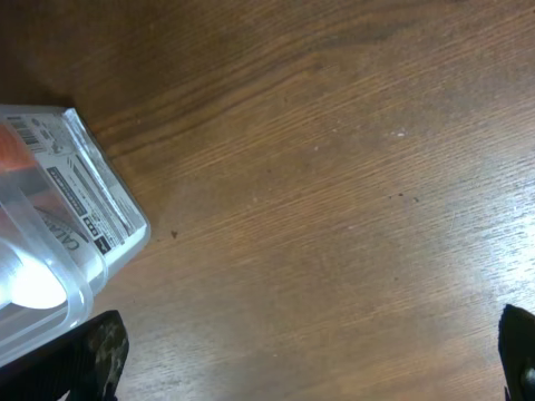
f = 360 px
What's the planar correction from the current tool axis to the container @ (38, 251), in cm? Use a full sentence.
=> In the end effector's frame, pointing the fingers straight at the container @ (38, 251) calls for a shift of 12.3 centimetres left and 2.1 centimetres down.
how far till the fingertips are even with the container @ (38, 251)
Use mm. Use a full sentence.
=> Moving straight along its axis, the tool tip reaches the level of the container @ (38, 251) after 70 millimetres.
